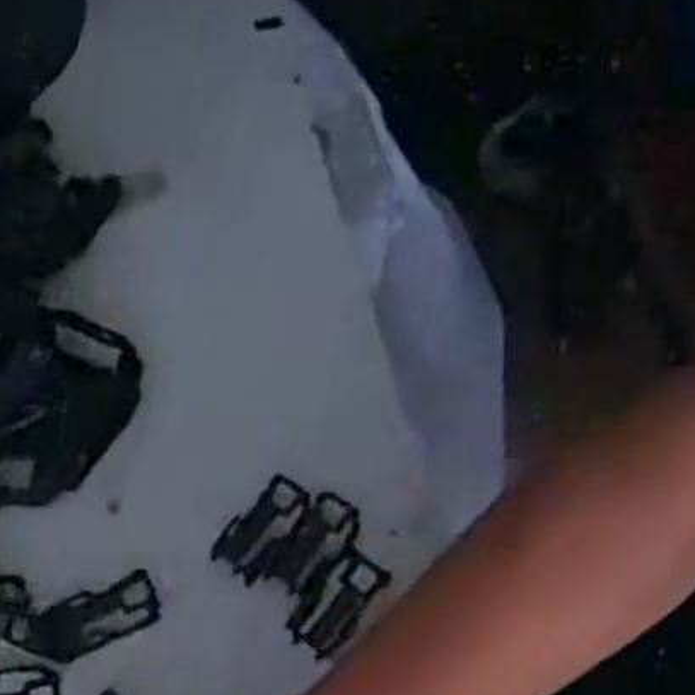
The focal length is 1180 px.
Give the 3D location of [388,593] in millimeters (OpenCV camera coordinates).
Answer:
(15, 89, 417)

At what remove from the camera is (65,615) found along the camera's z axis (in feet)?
1.354

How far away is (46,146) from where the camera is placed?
52.1 cm

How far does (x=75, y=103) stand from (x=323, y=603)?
0.255 meters

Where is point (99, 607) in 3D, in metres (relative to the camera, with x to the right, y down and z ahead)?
(-0.088, 0.093, 0.414)

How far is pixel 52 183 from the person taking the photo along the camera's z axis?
1.684 feet

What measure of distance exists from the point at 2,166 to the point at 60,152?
0.025 meters

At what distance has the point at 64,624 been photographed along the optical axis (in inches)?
16.18

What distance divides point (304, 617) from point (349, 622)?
16 millimetres

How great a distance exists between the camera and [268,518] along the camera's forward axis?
42.3 centimetres

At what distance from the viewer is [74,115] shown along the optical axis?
1.735ft

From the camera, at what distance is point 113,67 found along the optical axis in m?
0.539

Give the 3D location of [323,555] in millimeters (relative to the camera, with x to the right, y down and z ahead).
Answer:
(-9, 75, 416)

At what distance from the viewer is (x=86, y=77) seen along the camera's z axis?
535 mm

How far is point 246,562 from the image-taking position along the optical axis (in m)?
0.415
